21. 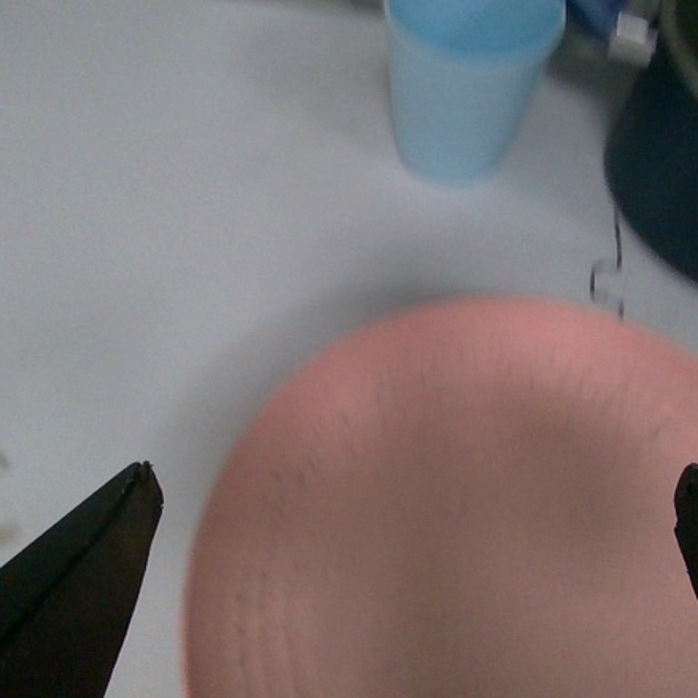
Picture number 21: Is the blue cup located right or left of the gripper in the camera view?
Right.
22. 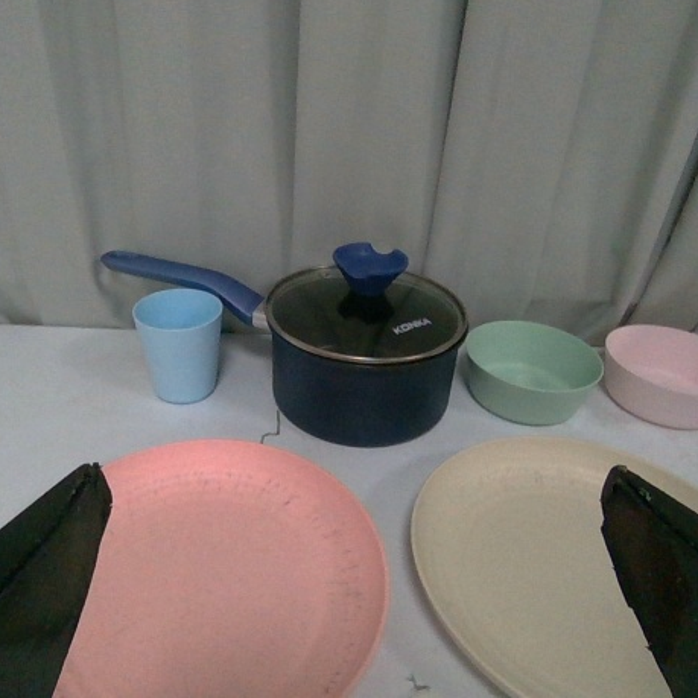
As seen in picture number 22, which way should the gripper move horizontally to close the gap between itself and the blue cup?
Left.
